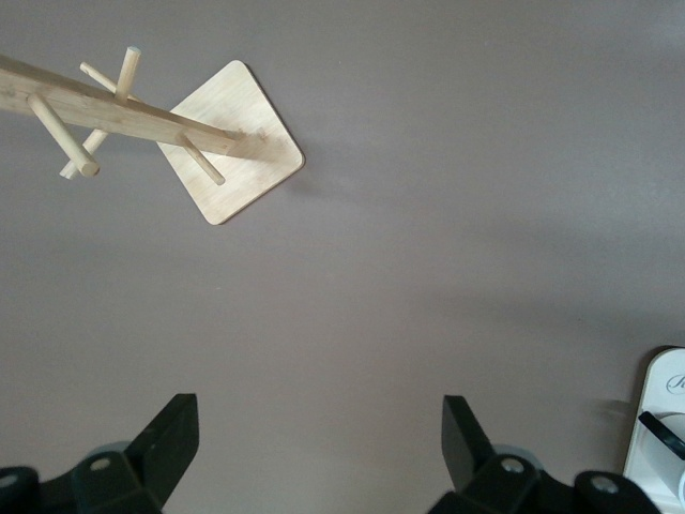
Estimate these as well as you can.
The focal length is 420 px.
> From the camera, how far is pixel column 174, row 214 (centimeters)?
58.9
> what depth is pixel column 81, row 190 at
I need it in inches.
23.9
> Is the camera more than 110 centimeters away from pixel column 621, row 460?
No.
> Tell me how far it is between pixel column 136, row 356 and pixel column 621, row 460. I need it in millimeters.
698
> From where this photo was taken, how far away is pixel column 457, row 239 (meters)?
0.531
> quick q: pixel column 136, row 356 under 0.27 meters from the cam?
No.
